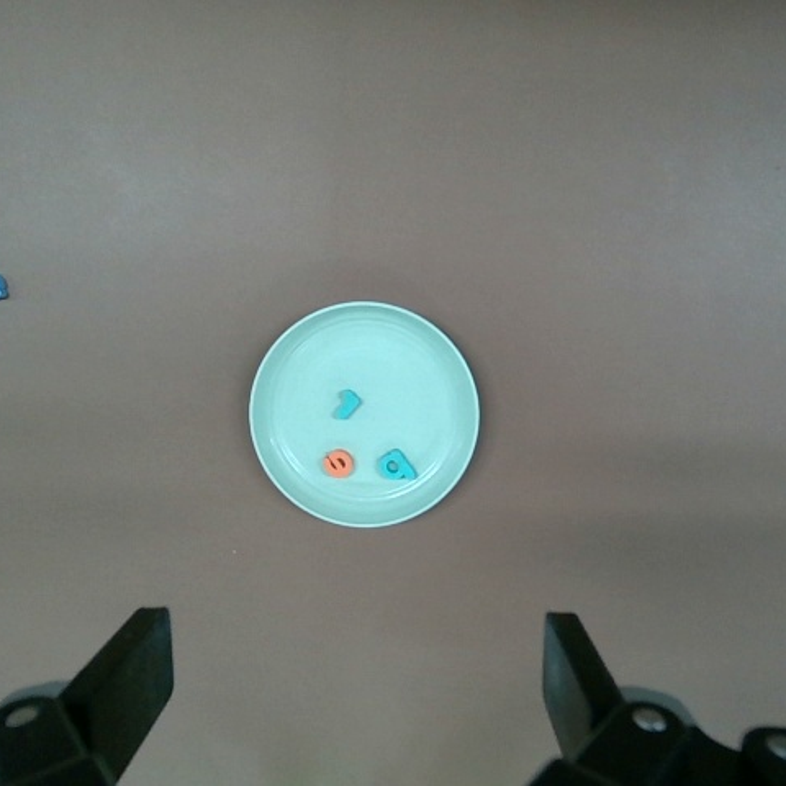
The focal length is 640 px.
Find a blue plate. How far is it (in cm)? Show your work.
Location: (365, 380)
Opposite edges: (249, 414), (478, 414)
Size in pixels = 478 - 249 = 229 px
True size: about 19.9 cm
Depth = focal length * true size / size in pixels = 640 * 19.9 / 229 = 55.6 cm
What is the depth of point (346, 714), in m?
0.625
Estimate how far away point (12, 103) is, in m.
0.539
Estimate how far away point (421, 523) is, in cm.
59.0
